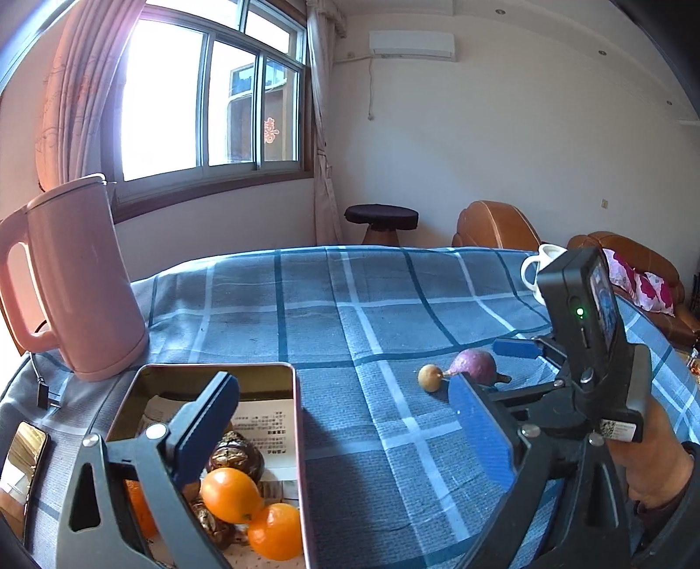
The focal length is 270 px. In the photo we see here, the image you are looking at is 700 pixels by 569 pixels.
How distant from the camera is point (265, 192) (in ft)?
5.37

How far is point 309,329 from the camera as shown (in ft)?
1.07

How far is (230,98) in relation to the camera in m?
1.19

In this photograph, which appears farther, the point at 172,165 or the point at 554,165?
the point at 554,165

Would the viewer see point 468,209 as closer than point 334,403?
No

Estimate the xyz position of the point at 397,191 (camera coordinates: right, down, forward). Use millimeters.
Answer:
(517, -1010, 2310)

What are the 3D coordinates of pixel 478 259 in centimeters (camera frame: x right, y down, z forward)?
(25.1, -7.4, 44.5)

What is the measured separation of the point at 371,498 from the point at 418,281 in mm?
325

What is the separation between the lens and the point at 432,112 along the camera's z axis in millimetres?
1864

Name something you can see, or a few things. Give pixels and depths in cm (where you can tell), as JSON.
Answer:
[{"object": "pink tin", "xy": [298, 461], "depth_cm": 13.3}, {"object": "pink kettle", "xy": [78, 280]}]

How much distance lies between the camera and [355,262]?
408mm

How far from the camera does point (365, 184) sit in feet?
7.76

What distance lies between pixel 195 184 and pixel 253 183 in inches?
18.16

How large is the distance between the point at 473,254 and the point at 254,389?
427 mm

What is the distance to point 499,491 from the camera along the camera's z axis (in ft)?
0.46

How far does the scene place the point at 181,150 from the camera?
3.328ft

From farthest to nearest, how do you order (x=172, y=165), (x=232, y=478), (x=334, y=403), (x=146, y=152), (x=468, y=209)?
(x=468, y=209)
(x=172, y=165)
(x=146, y=152)
(x=334, y=403)
(x=232, y=478)

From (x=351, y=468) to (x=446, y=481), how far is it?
0.07m
